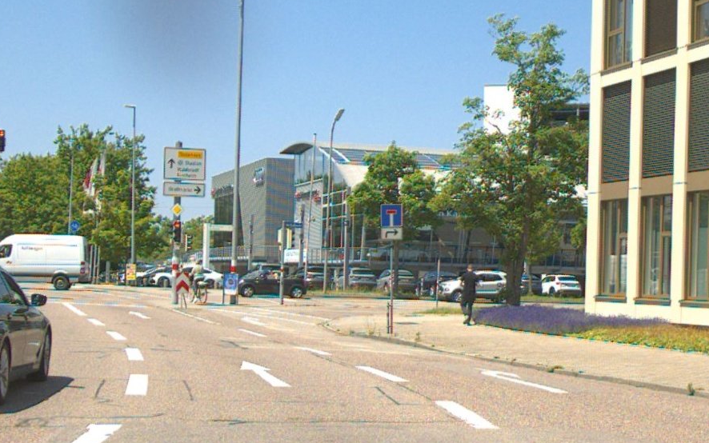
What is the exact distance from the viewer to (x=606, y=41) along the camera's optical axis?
138 feet

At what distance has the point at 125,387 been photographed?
1558 centimetres

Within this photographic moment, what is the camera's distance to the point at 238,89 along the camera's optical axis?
182ft

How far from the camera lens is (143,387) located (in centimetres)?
1563

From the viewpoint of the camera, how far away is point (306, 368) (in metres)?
20.0

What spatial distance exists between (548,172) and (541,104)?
2.71 metres

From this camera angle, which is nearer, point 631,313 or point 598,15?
point 631,313

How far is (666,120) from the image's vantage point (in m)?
38.3

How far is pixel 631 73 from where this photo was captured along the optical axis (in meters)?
40.1

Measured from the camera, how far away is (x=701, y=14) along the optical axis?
37127mm

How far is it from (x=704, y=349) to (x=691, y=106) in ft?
38.2

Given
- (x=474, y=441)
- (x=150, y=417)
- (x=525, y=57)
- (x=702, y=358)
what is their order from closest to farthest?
(x=474, y=441) → (x=150, y=417) → (x=702, y=358) → (x=525, y=57)

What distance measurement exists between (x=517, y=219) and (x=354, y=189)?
18098 millimetres

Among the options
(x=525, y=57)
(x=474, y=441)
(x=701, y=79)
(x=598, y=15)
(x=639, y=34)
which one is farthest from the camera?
(x=525, y=57)

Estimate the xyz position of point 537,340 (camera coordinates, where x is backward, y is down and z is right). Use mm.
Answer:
(-31303, 2760, 4461)

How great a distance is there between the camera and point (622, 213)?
135 feet

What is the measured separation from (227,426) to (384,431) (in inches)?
56.0

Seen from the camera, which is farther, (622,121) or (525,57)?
(525,57)

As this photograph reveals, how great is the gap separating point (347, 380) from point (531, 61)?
122 ft

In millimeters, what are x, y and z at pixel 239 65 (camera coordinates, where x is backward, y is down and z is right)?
(-55504, -6301, -4888)

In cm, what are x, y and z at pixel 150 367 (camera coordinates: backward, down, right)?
(-1875, 201, -294)

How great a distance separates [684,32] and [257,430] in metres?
28.6

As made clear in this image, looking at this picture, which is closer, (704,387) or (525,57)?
(704,387)
